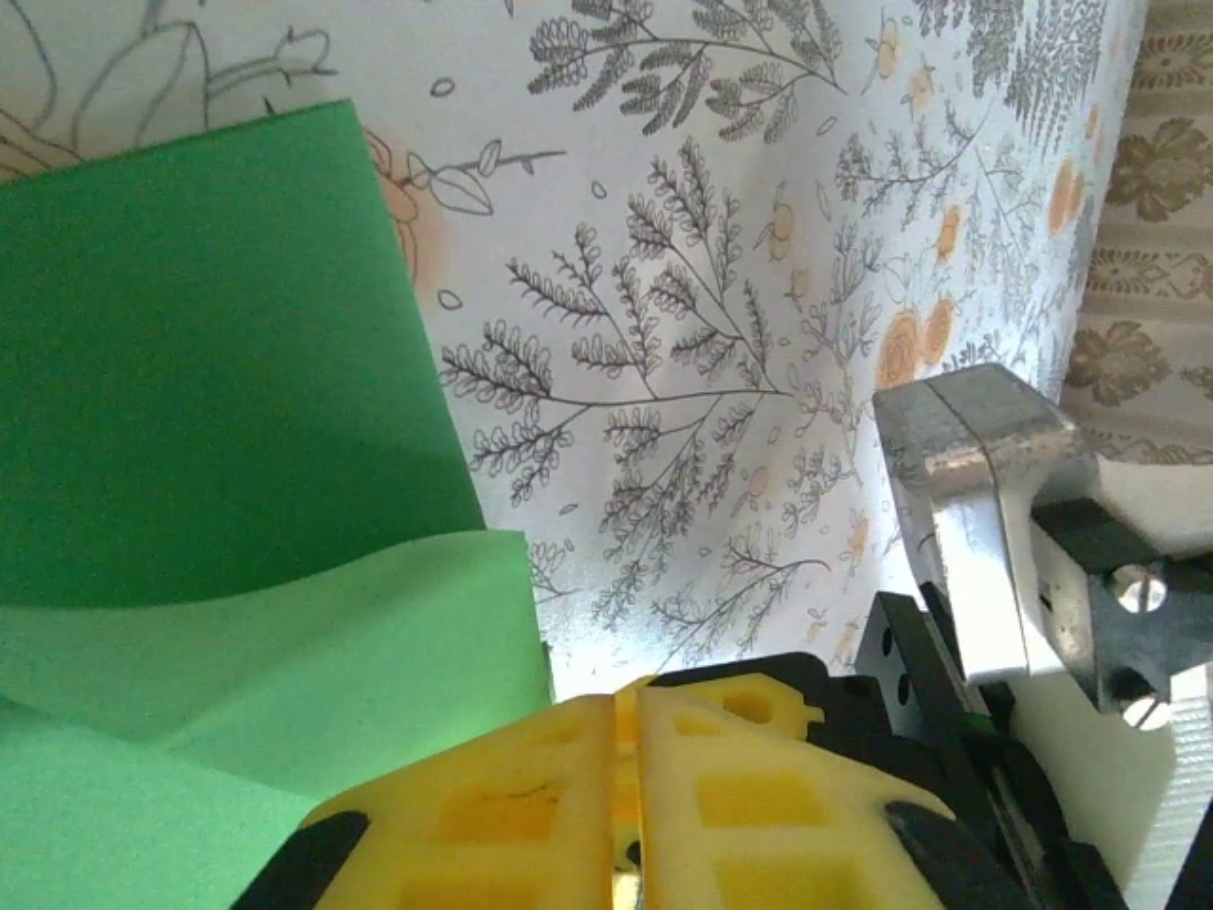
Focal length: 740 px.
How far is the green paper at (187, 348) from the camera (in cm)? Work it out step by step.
Actual size ≈ 5.2 cm
Endpoints: (138, 153), (248, 590)
Apparent size = √((248 - 138)² + (590 - 153)²) = 451 px
Depth = focal length × actual size / apparent size = 740 × 5.2 / 451 = 8.5 cm
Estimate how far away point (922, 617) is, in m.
0.166
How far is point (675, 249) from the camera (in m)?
0.154
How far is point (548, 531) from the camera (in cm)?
14.5
